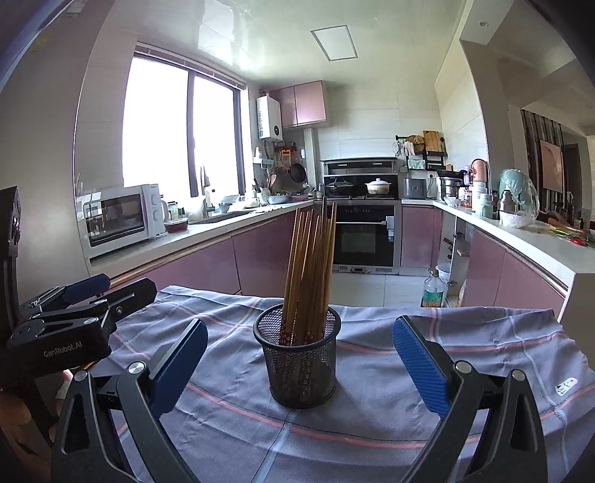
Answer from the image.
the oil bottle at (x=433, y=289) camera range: 1.5 metres
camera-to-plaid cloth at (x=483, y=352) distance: 0.2 metres
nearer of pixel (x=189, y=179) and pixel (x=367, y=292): pixel (x=189, y=179)
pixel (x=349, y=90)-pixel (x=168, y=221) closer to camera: pixel (x=168, y=221)
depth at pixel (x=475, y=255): 0.9 metres
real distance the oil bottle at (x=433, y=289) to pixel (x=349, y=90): 2.5 metres
